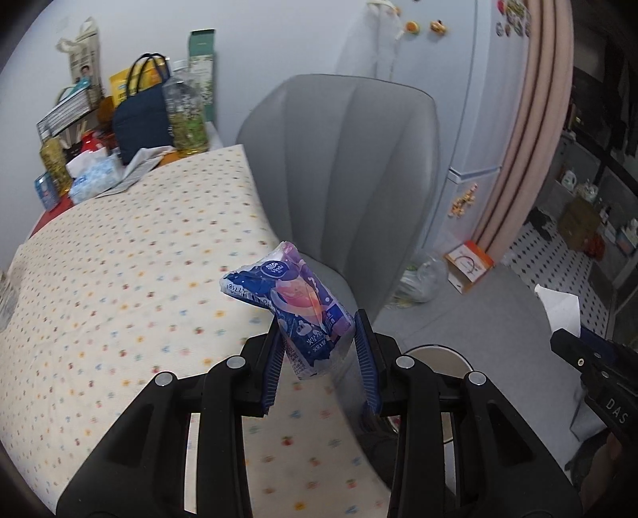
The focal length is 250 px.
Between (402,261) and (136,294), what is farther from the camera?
(402,261)

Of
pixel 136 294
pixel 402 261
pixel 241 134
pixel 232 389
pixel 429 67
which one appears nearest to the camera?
pixel 232 389

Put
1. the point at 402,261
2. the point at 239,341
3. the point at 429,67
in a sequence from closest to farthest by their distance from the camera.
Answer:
the point at 239,341
the point at 402,261
the point at 429,67

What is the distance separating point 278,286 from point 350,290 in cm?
48.9

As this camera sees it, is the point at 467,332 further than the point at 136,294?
Yes

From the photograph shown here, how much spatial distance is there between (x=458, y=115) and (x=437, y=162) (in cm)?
53.9

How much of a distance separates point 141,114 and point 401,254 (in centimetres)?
67.5

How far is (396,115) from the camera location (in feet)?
1.269

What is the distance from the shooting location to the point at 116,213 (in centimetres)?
32.5

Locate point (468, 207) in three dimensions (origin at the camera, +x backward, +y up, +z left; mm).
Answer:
(-968, 220, -694)

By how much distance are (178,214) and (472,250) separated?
4.500 feet

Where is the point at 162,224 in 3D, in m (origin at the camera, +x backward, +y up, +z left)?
(-0.300, 0.044, 0.225)

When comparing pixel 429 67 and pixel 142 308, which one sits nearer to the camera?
pixel 142 308

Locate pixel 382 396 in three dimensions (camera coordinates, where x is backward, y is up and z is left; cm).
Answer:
(-6.4, -4.3, -1.9)

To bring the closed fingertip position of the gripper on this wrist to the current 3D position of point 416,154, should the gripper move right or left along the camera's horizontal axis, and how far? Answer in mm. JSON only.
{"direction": "right", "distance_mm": 162}

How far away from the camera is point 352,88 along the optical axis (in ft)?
1.481

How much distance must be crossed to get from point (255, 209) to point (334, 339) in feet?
0.877

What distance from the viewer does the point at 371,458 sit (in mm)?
263

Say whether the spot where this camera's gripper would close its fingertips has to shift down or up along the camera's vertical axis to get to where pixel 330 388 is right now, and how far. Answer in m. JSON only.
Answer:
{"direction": "down", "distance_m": 0.071}

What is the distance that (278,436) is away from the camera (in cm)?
13.8

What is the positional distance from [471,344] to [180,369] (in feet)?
3.748

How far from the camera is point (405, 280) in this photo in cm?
95.3

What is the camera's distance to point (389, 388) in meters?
0.067

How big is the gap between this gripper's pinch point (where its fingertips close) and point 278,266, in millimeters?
36

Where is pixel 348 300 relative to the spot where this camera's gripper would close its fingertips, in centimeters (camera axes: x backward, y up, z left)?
(-44.2, -7.4, -7.1)

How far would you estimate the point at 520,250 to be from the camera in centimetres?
134.9

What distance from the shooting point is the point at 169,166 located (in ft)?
1.371
